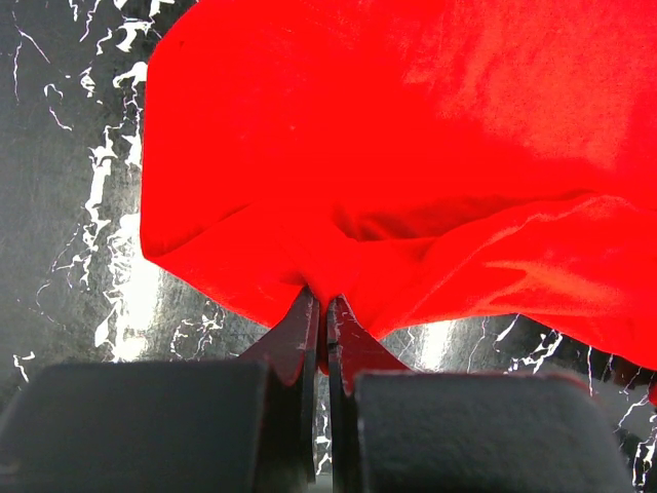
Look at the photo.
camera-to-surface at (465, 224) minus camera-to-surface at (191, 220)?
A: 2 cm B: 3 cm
B
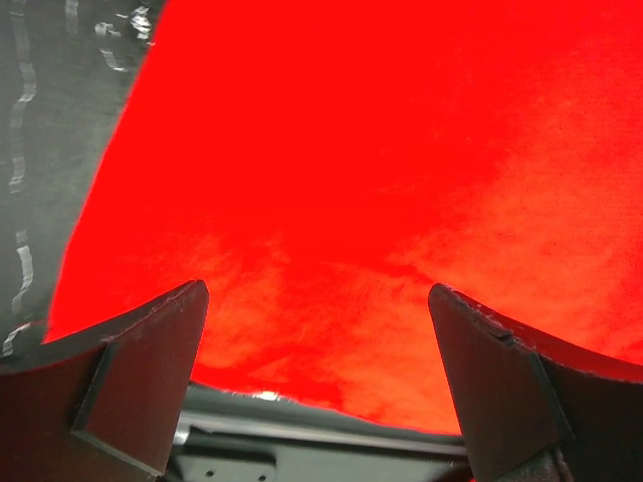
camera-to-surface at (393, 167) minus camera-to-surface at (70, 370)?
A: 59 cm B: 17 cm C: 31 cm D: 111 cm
B
